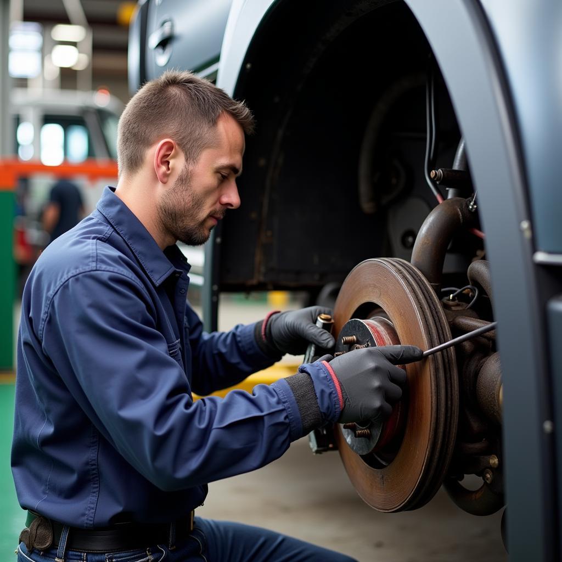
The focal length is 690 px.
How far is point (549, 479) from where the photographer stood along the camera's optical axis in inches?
30.5

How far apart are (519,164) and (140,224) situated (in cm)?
73

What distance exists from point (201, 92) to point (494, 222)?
2.35 ft

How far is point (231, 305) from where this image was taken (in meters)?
8.53

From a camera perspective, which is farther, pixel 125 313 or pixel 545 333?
pixel 125 313

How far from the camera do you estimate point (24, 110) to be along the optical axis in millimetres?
9148

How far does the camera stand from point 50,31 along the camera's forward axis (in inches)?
570

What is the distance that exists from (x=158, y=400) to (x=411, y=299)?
1.52 ft

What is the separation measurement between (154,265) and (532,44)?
0.76 metres

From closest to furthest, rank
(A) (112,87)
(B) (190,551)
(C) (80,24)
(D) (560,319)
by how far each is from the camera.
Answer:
1. (D) (560,319)
2. (B) (190,551)
3. (C) (80,24)
4. (A) (112,87)

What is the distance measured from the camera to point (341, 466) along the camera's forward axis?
2709 mm

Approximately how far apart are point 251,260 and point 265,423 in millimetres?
909

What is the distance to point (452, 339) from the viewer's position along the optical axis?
1172mm

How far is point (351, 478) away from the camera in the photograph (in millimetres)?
1454

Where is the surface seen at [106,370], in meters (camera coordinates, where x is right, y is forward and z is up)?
(-0.26, 1.04, -0.13)

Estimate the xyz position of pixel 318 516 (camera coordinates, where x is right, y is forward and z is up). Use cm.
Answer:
(12, 218, -74)

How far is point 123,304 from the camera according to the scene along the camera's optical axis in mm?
1104

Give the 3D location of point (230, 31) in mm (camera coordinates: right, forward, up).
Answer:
(-122, 1657, 598)

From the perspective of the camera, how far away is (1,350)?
13.2 ft

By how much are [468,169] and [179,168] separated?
1.90ft

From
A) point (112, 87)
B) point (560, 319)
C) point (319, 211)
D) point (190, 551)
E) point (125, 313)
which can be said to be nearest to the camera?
point (560, 319)

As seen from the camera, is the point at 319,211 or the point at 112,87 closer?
the point at 319,211

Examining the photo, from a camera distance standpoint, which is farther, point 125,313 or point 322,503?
point 322,503
